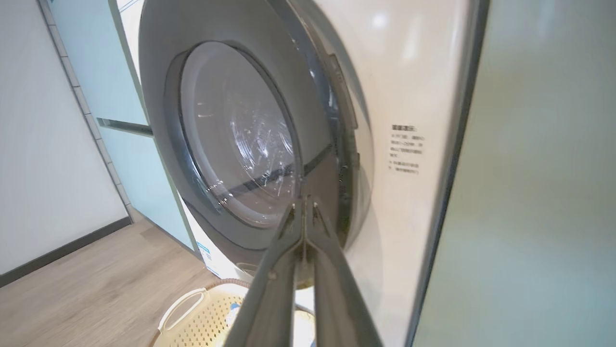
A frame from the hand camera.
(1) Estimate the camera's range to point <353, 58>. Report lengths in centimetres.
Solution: about 19.8 cm
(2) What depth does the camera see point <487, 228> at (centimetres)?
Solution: about 20.8 cm
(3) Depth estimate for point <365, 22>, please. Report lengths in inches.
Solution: about 7.2 in
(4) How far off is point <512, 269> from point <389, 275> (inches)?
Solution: about 4.8 in
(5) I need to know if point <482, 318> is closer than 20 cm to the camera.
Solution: no
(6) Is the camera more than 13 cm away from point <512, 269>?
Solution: yes
